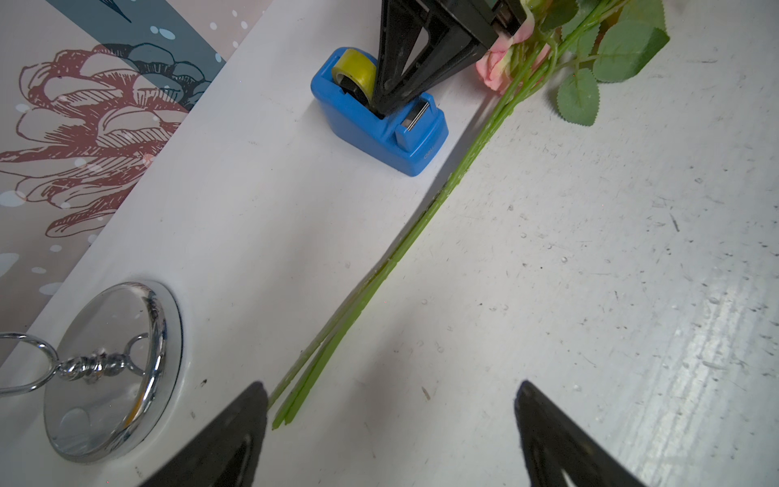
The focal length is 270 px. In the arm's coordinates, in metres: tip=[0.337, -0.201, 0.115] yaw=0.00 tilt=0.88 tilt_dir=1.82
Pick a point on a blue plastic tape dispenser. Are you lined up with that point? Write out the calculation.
Blue plastic tape dispenser: at (358, 126)
Going straight down, the gripper lands at: (431, 372)
Gap right in the picture ≈ -0.044 m
Gap up in the picture ≈ 0.175 m
Picture right, in the arm's axes = (cos(yaw), sin(yaw)) = (cos(0.00), sin(0.00)) = (1.000, 0.000)
Picture up, in the arm's axes = (-sin(yaw), cos(yaw)) = (0.000, 1.000)
Move = gap right · picture right + gap up · picture up = -0.044 · (1.000, 0.000) + 0.175 · (0.000, 1.000) = (-0.044, 0.175) m
New position = tip + move = (0.337, -0.201) + (-0.044, 0.175) = (0.293, -0.026) m
Length of the move = √((-0.044)² + 0.175²) = 0.180 m
Lined up (within 0.02 m)? 0.180 ≥ 0.02, so no
